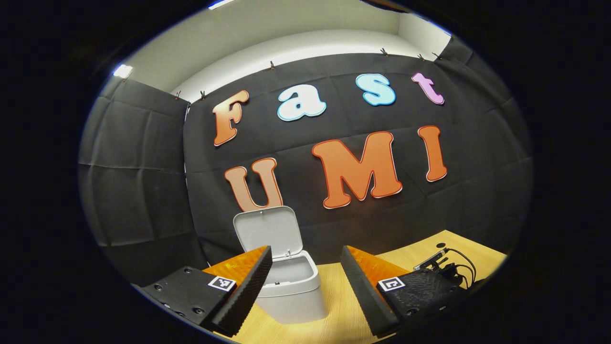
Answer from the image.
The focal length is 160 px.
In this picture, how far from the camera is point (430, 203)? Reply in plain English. That's 59.9 cm.
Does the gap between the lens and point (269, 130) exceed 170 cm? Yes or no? no
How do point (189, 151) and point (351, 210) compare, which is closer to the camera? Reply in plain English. Point (351, 210) is closer.
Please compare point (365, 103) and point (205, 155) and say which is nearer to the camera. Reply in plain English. Point (365, 103) is nearer.
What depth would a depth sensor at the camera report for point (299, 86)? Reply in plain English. Looks like 71.1 cm.
